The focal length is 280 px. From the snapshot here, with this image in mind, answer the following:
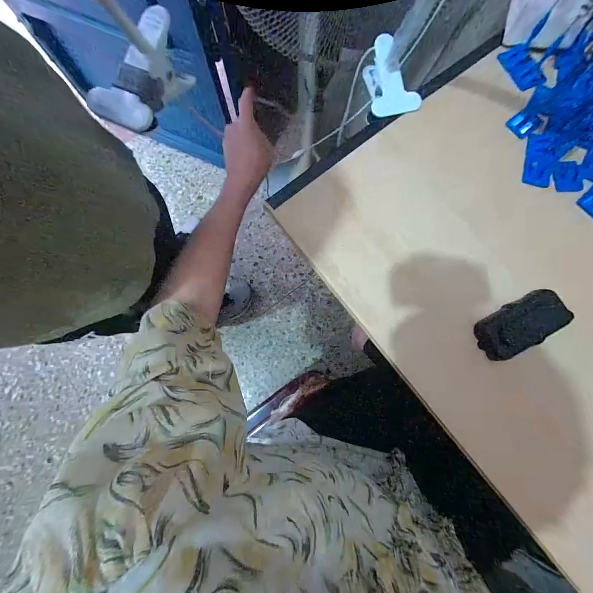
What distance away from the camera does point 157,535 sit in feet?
0.45

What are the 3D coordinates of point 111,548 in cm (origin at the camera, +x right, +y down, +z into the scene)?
(-8.2, 11.2, 12.6)

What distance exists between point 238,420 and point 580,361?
0.42m

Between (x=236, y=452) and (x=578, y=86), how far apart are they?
0.64 meters

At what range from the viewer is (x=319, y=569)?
17.6 centimetres

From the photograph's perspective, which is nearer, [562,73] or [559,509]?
[559,509]

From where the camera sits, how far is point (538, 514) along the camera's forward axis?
367mm

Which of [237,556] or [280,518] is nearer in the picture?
[237,556]

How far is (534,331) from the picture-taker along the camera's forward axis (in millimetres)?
330

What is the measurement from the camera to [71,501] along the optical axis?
0.448ft

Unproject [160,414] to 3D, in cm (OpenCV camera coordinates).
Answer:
(-9.0, 7.8, 18.8)

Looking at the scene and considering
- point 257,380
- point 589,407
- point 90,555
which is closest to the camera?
point 90,555

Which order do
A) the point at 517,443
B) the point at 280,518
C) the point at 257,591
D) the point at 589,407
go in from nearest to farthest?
the point at 257,591
the point at 280,518
the point at 589,407
the point at 517,443

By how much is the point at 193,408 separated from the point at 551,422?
0.43 meters

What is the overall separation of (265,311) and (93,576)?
3.251 ft

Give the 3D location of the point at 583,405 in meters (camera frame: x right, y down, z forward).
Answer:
(0.345, 0.131, 0.342)

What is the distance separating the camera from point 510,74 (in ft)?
1.40

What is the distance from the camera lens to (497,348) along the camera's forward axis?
33.4 cm

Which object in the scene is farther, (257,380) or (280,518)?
(257,380)

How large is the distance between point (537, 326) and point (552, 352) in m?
0.07

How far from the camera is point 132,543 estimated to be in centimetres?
13.0

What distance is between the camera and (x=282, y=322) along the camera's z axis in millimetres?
1095

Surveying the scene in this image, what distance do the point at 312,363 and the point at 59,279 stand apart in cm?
88.4
